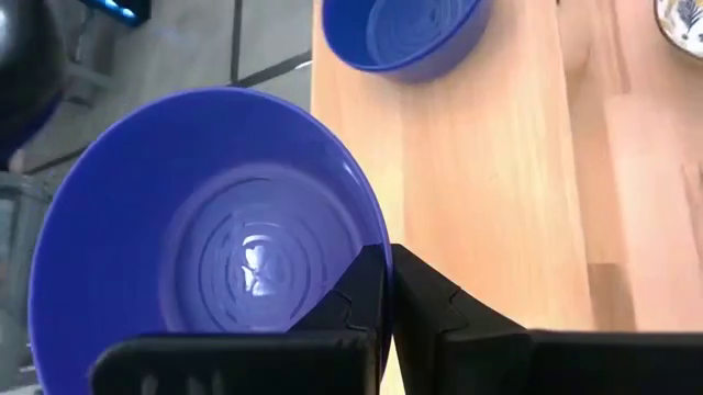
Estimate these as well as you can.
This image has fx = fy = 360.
- camera-to-glossy blue mini bowl @ (x=209, y=252) distance (cm): 14.4
- point (x=326, y=68) behind point (x=250, y=180) (depth) (cm): 18.2
- point (x=554, y=96) camera distance (cm): 21.5
- range to point (x=291, y=58) (cm): 193.0
- viewer distance to point (x=321, y=175) (cm): 13.3
- point (x=592, y=196) depth (from camera) (cm): 32.0
